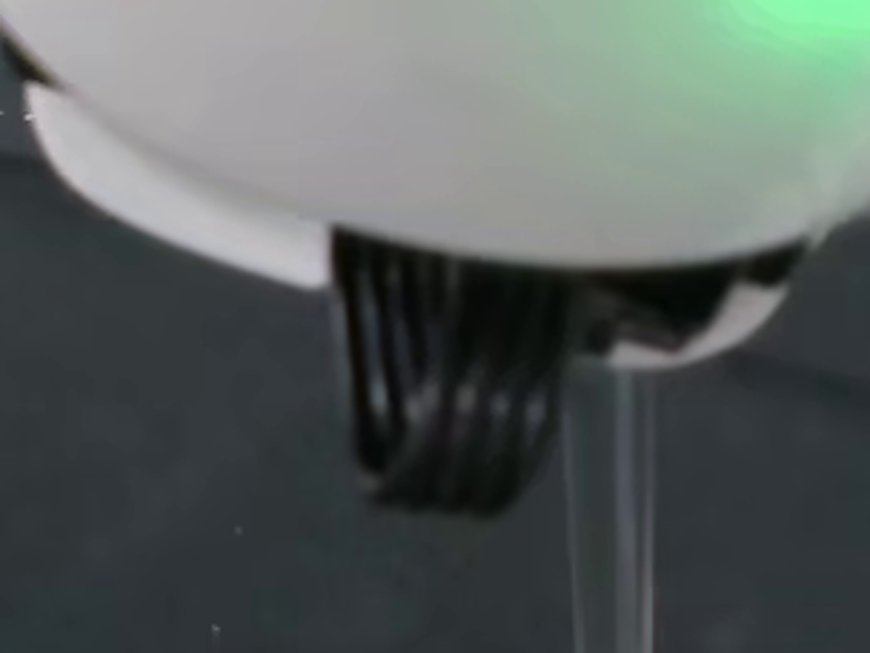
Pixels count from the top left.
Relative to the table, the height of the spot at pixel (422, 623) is 0.000 m.
